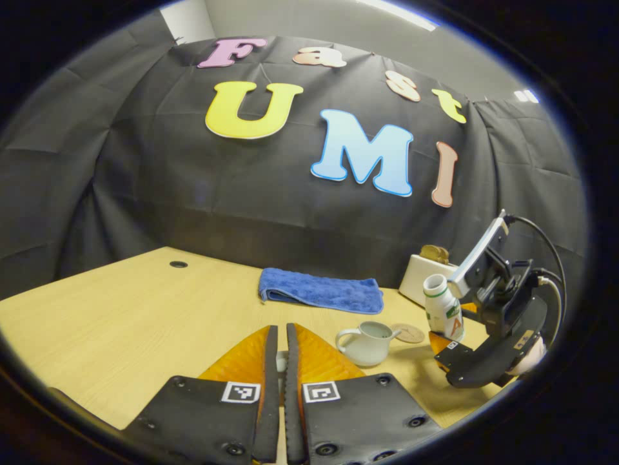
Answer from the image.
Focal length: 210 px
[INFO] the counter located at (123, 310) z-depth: 0.225 m
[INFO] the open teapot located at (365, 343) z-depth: 0.267 m
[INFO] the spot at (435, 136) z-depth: 0.754 m
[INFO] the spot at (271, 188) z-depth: 0.664 m
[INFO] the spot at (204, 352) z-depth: 0.223 m
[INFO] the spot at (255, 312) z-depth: 0.401 m
